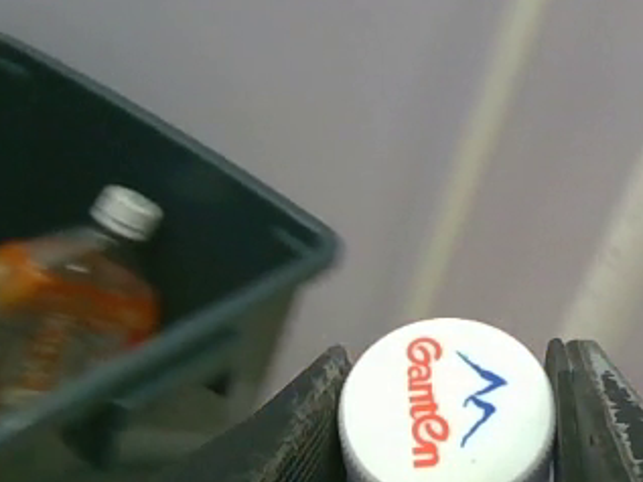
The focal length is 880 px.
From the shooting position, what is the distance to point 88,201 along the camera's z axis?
0.61 metres

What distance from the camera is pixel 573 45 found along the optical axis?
2.480 ft

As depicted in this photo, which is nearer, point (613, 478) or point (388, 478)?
point (613, 478)

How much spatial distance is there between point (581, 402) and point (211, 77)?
0.64 meters

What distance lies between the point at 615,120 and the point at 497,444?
2.503 ft

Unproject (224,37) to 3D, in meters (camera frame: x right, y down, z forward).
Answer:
(-0.071, -0.157, 0.699)

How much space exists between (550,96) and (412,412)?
0.71 meters

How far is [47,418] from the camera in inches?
14.18

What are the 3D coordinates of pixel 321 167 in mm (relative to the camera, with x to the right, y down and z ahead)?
(4, -65, 779)

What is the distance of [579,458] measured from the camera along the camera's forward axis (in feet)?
0.33

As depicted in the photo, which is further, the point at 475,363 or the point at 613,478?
the point at 475,363

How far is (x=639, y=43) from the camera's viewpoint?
766 mm

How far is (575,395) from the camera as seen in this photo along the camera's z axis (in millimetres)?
111

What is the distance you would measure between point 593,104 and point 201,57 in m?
0.36

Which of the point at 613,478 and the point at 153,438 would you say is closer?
the point at 613,478

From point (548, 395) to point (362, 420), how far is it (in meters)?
0.02

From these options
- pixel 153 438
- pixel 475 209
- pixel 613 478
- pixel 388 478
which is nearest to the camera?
pixel 613 478

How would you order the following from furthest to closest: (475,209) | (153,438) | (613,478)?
(475,209)
(153,438)
(613,478)

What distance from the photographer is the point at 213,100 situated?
72.5cm

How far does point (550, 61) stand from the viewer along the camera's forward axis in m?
0.76

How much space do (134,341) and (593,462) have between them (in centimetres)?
52.1

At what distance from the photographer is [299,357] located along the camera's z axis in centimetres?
89.3

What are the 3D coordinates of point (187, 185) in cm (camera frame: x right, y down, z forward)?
(-7.7, -3.5, 56.3)
